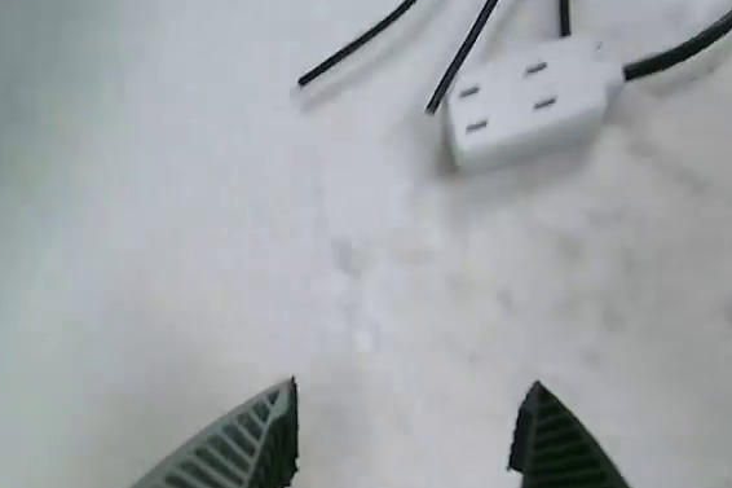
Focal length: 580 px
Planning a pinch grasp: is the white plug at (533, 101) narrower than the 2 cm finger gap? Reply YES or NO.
NO.

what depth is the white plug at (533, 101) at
19.2 cm.

